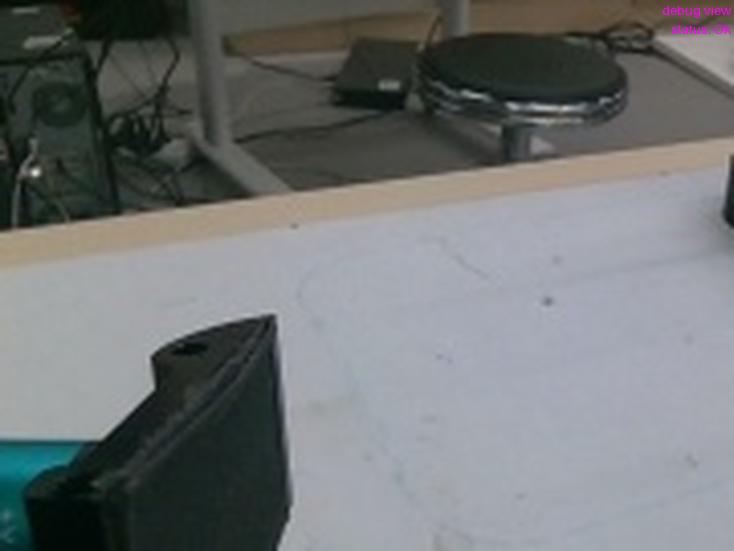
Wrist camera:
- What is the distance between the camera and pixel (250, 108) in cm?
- Approximately 229.8 centimeters.
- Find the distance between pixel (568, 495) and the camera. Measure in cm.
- Close to 25.8 centimeters.
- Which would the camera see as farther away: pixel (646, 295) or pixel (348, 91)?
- Pixel (348, 91).
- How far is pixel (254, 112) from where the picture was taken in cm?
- That's 227.7 centimeters.
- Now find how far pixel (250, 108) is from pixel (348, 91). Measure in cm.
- The distance is about 24.5 centimeters.
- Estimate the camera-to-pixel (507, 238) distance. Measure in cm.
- The depth is 40.1 centimeters.
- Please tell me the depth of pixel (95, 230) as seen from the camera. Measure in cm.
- That's 43.2 centimeters.
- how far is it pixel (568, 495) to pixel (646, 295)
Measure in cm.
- About 13.0 centimeters.
